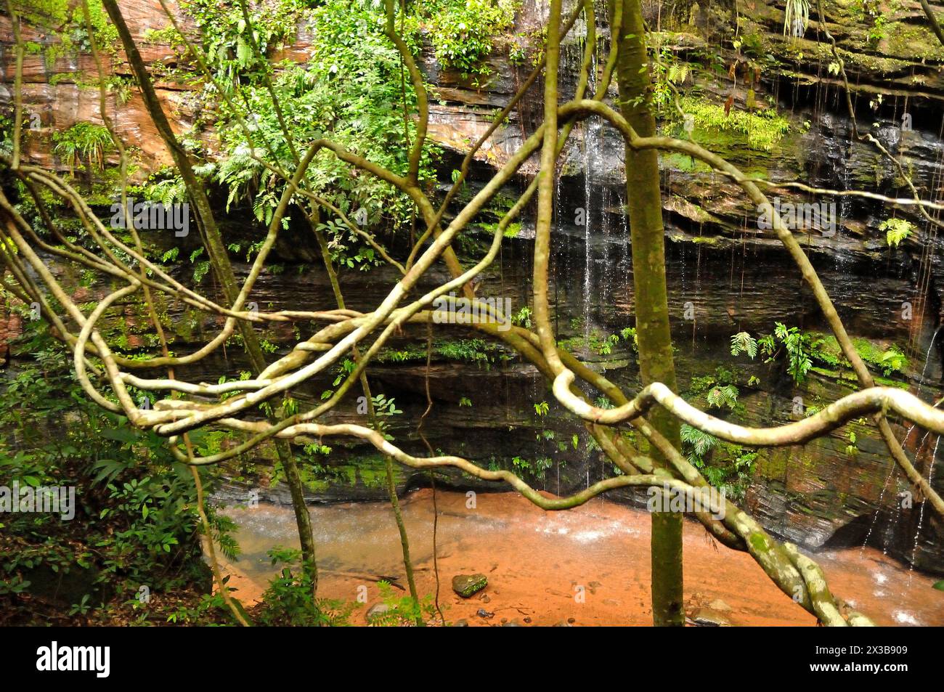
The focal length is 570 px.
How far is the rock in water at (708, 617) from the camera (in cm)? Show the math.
Opposite edges: (690, 616), (726, 616)
True span ≈ 37.0 cm
Span in pixels = 726 − 690 = 36 px
Depth = focal length × true span / span in pixels = 570 × 37.0 / 36 = 585.8 cm
